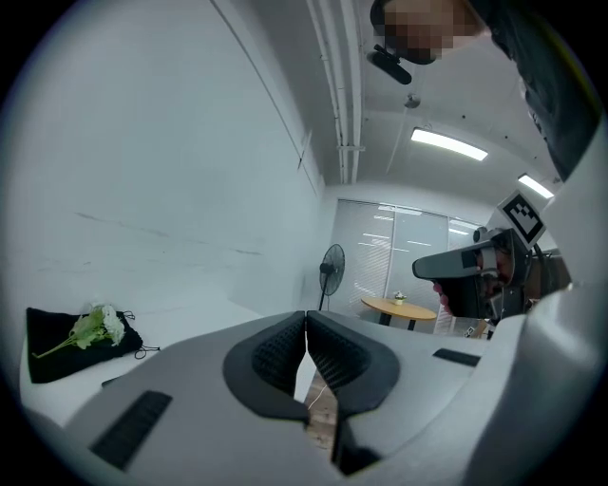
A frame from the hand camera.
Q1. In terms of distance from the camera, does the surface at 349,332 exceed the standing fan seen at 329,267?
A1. No.

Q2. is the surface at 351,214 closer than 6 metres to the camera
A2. Yes.

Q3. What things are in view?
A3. A gripper, a black pouch, white flowers, a fan, a round table, ceiling lights and a person holding a device are in view.

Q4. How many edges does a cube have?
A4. 12 edges

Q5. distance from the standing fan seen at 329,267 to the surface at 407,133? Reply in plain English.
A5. As the crow flies, the standing fan seen at 329,267 to the surface at 407,133 is 2.79 metres.

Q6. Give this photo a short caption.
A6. Gripper's view of a bright white room

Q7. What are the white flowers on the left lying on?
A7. The white flowers are lying on a black fabric pouch.

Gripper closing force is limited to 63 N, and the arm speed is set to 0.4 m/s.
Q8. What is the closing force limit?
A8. 63 N

